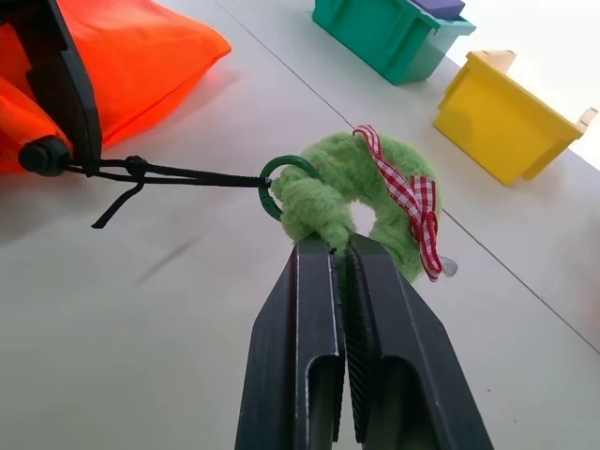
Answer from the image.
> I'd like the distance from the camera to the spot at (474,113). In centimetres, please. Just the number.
36.7
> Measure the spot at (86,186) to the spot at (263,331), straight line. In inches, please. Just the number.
5.7
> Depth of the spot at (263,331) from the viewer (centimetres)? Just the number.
6.4
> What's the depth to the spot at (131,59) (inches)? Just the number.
7.9
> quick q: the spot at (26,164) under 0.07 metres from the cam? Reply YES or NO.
NO
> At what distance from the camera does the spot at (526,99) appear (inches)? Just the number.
13.2
